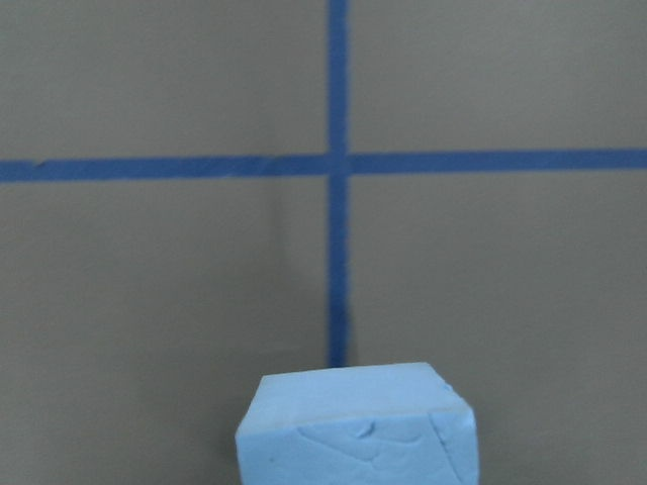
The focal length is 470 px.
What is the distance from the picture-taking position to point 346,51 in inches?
8.68

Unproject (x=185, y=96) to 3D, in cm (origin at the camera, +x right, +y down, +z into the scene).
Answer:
(-6.4, -6.8, 21.6)

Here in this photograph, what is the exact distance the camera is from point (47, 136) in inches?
8.36

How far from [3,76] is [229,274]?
13.7cm

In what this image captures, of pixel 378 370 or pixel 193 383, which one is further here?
pixel 193 383

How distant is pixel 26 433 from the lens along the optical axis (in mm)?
209

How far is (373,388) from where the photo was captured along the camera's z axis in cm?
16.2

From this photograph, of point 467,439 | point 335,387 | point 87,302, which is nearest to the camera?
point 467,439

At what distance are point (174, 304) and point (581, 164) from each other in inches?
8.11

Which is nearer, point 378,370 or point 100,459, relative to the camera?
point 378,370

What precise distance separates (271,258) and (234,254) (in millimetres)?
17

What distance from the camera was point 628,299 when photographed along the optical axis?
0.754 feet

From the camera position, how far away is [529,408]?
226mm

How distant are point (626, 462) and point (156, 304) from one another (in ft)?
0.78

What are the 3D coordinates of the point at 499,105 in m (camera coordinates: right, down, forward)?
(0.085, -0.067, 0.226)

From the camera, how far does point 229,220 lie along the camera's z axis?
8.47 inches

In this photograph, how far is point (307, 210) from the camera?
217 millimetres

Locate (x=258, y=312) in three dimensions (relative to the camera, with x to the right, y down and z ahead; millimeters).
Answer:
(-30, 31, 215)

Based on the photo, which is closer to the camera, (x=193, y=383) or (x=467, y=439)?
(x=467, y=439)

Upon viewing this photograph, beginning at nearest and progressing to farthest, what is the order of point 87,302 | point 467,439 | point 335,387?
point 467,439 < point 335,387 < point 87,302

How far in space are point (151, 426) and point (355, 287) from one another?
0.11 meters

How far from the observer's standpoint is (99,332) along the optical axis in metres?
0.21

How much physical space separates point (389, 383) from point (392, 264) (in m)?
0.07
